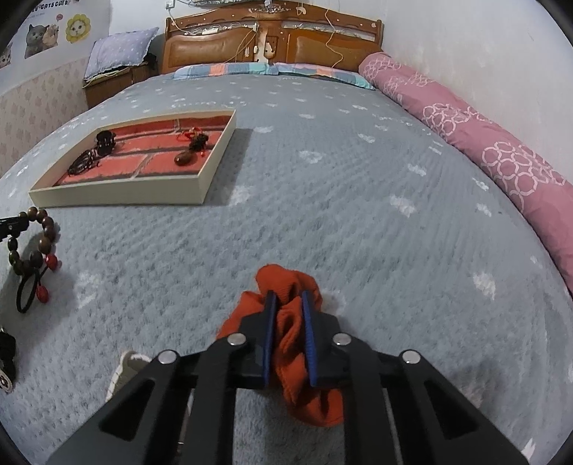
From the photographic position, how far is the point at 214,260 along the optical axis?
0.17m

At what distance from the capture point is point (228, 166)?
0.28 metres

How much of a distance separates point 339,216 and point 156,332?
191 millimetres

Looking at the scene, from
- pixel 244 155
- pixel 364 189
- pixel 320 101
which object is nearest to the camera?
pixel 364 189

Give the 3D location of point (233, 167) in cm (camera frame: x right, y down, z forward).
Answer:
(-6.8, -8.3, 27.9)

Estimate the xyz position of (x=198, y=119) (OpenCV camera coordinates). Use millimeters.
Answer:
(-164, -212, 368)

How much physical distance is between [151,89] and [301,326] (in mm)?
1304

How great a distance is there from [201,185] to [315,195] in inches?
4.76

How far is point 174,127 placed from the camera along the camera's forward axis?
1.215 ft

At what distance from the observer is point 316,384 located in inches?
2.25

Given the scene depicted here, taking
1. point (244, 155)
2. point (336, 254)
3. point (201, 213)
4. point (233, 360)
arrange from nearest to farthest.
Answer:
point (233, 360) → point (336, 254) → point (201, 213) → point (244, 155)

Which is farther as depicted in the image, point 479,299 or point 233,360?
point 479,299

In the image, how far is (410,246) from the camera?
0.657 feet

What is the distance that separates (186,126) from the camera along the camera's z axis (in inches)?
14.66

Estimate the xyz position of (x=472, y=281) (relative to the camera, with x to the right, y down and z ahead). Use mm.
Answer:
(186, 48, 168)

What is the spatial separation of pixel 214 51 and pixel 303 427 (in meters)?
1.97

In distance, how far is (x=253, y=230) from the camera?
202 mm

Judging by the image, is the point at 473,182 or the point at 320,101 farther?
the point at 320,101

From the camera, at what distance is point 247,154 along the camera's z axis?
30.6cm

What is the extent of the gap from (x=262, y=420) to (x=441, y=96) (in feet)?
3.65

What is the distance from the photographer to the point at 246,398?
10.3cm

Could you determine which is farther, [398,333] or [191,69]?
[191,69]

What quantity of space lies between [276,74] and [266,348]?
143.8 cm
